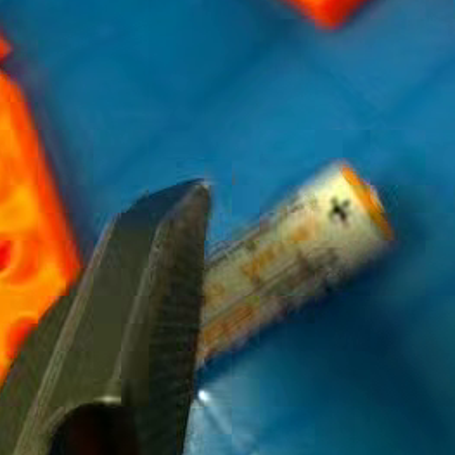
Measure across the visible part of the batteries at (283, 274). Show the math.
Actual size ~ 1.4 cm
Edge pixels: (251, 228), (304, 304)
Apparent size = sqrt((304 - 251)**2 + (304 - 228)**2) = 93 px
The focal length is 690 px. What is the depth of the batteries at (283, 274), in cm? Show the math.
Distance = focal length * actual size / apparent size = 690 * 1.4 / 93 = 10.4 cm
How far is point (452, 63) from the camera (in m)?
0.12
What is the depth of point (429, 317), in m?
0.10
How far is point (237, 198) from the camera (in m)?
0.12
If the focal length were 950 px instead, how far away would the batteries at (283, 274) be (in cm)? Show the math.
Distance = focal length * actual size / apparent size = 950 * 1.4 / 93 = 14.3 cm
